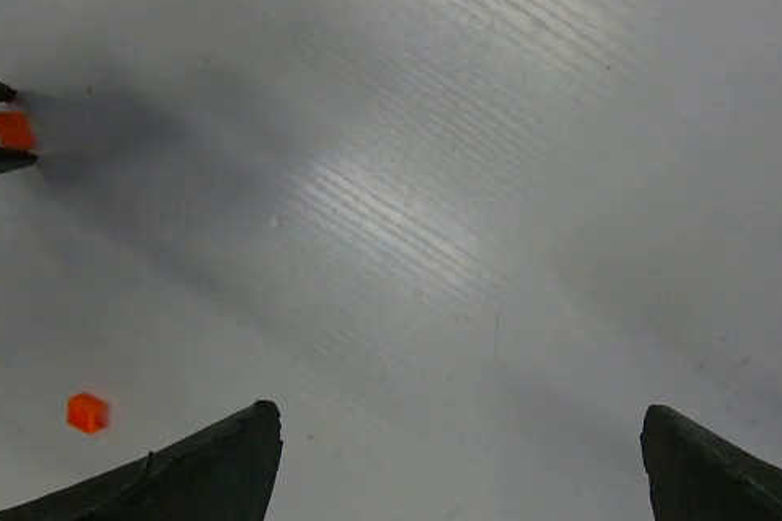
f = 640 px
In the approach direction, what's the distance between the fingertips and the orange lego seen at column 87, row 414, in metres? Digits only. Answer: 0.10
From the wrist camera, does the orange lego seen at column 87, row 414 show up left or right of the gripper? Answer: left
